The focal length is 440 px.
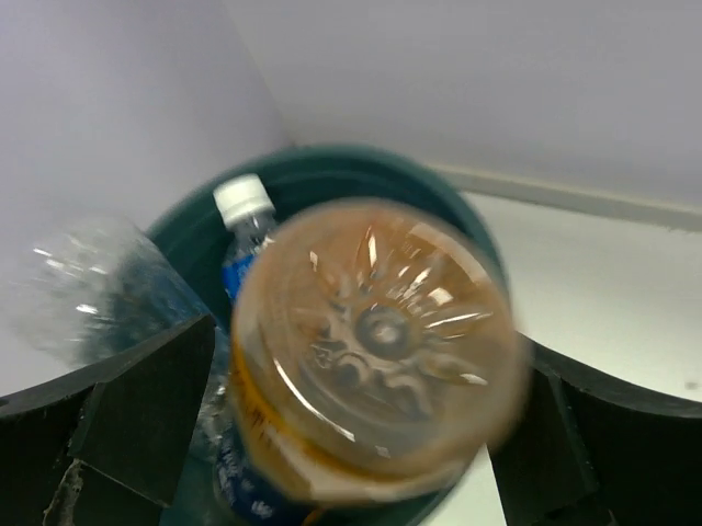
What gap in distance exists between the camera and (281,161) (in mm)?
286

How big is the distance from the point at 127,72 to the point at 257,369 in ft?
1.501

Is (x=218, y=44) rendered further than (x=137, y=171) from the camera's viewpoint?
Yes

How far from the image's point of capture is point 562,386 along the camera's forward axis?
0.083m

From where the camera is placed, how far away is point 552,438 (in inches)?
3.33

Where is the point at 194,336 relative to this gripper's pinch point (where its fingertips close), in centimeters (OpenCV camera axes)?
(-4.3, 0.2, -1.7)

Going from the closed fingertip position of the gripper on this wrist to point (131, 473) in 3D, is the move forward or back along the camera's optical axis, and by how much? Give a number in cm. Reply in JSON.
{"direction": "back", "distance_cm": 5.5}

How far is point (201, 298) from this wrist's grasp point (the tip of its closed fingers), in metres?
0.172

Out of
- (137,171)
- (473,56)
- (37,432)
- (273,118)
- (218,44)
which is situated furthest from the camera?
(273,118)

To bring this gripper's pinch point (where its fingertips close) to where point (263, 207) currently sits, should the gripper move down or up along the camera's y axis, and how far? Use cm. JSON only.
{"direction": "up", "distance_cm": 5.5}

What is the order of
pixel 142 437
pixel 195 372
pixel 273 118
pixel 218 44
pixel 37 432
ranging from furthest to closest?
1. pixel 273 118
2. pixel 218 44
3. pixel 195 372
4. pixel 142 437
5. pixel 37 432

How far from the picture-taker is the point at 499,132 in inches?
18.66

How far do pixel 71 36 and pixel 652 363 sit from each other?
59.4 centimetres

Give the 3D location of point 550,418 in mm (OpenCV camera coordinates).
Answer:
(39, 30, 85)

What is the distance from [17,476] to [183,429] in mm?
62

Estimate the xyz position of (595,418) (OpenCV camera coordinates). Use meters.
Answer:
(0.039, 0.025, 0.070)

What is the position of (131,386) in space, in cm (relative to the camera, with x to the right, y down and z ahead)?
(-4.9, 2.7, 9.5)

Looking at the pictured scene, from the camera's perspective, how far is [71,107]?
398 millimetres

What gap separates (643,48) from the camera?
1.113 feet

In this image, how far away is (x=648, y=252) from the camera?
435 mm

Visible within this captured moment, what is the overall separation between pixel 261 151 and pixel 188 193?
13.9 cm

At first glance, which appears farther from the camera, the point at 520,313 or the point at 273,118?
the point at 273,118

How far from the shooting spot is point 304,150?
286 mm

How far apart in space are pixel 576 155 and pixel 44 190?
1.722 ft

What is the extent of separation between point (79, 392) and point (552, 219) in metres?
0.498

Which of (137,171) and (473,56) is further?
(137,171)

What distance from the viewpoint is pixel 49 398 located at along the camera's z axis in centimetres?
7.8
